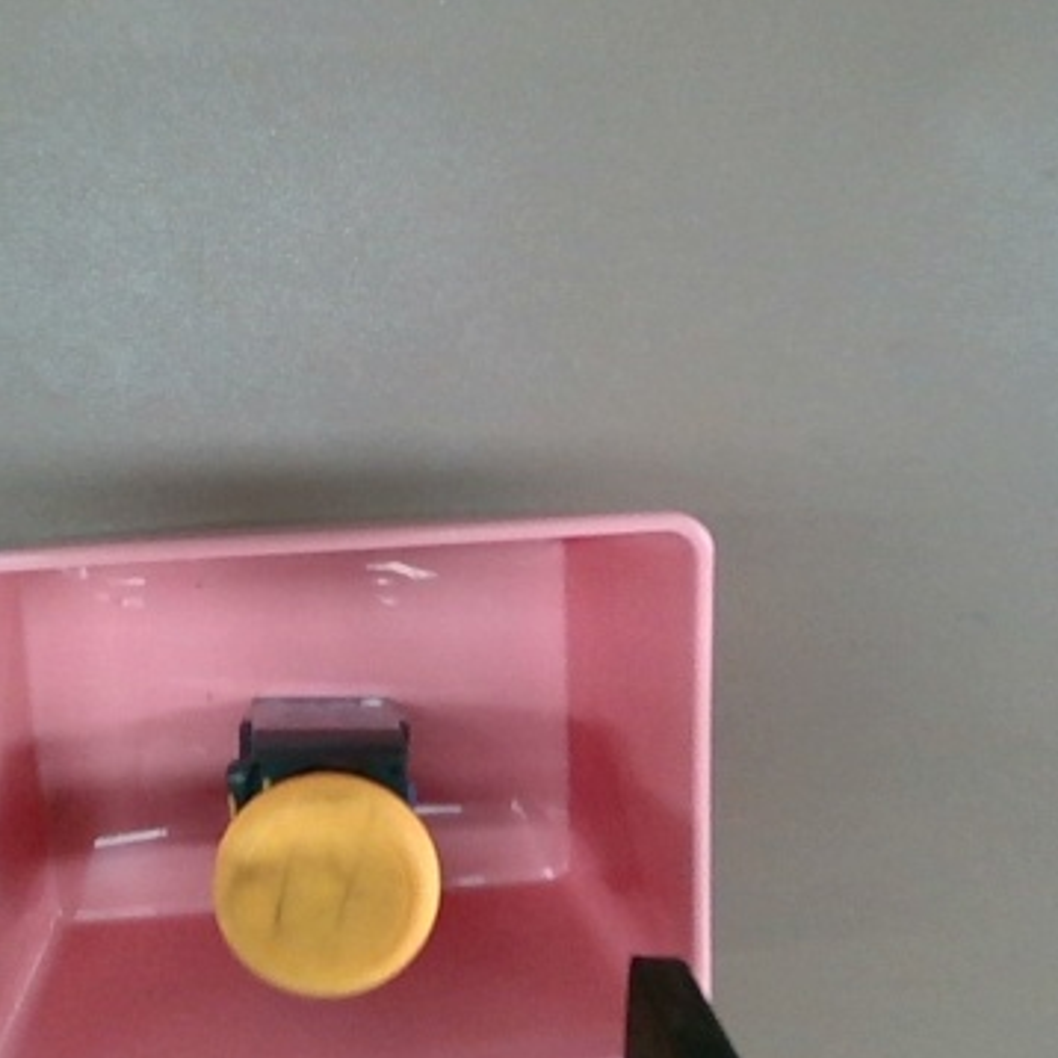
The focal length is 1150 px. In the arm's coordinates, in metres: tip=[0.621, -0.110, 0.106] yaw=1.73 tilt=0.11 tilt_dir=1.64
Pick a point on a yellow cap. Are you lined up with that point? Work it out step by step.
Yellow cap: pixel (326, 876)
Spot straight below the gripper: (292, 901)
Offset right in the image ~ 0.006 m
Offset up in the image ~ 0.004 m
Image right, in the arm's axes = (cos(yaw), sin(yaw)) = (cos(1.73), sin(1.73)) = (-0.159, 0.987)
Image up, in the arm's axes = (-sin(yaw), cos(yaw)) = (-0.987, -0.159)
Move = offset right * image right + offset up * image up = 0.006 * (-0.159, 0.987) + 0.004 * (-0.987, -0.159) = (-0.005, 0.005) m
Goal = tip + move = (0.621, -0.110) + (-0.005, 0.005) = (0.616, -0.105) m
Distance to move = sqrt((-0.005)**2 + 0.005**2) = 0.007 m
Lined up (within 0.02 m)? 0.007 < 0.02, so yes
